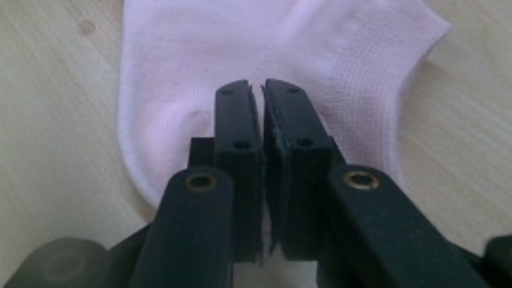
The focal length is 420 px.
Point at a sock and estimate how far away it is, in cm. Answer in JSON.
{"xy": [251, 6], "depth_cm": 13.6}
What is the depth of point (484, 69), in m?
0.129
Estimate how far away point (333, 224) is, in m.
0.069
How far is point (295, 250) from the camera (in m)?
0.079
